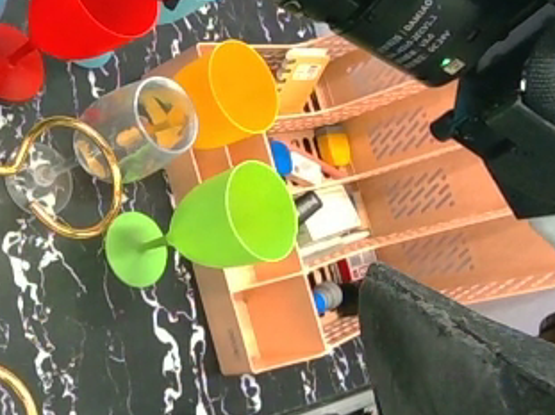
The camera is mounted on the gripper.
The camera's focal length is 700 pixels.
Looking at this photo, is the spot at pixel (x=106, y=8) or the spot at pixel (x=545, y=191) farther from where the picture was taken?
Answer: spot at pixel (x=106, y=8)
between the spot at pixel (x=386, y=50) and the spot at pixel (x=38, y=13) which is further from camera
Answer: spot at pixel (x=38, y=13)
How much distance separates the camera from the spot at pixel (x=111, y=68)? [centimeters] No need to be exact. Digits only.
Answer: 69
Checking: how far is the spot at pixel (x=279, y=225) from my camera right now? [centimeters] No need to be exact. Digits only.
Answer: 59
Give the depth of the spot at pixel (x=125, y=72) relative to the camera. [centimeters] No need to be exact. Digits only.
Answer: 71
